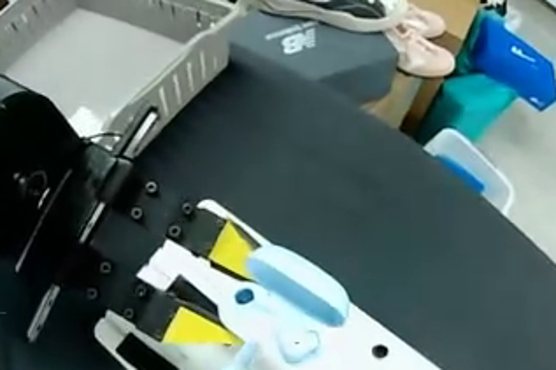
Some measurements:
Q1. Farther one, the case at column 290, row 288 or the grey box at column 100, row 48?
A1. the grey box

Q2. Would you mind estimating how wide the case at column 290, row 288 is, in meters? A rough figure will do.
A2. 0.02 m

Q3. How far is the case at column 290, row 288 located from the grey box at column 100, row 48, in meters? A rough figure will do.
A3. 0.45 m

